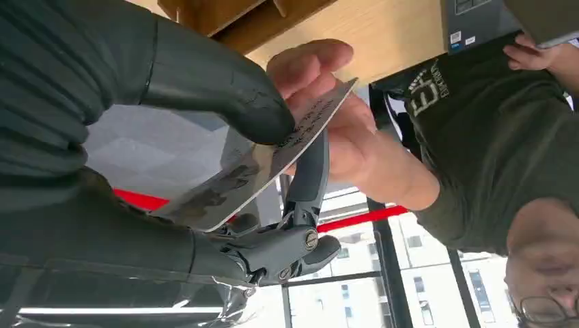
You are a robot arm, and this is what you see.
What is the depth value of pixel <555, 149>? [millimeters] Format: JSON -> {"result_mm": 604}
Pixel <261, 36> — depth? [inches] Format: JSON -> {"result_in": 11.6}
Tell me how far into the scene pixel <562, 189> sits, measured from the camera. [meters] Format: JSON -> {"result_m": 0.591}
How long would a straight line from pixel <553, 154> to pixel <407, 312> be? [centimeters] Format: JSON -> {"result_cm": 291.2}
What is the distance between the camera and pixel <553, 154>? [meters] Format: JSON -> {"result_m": 0.604}
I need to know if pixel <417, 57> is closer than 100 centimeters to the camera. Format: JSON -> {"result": true}
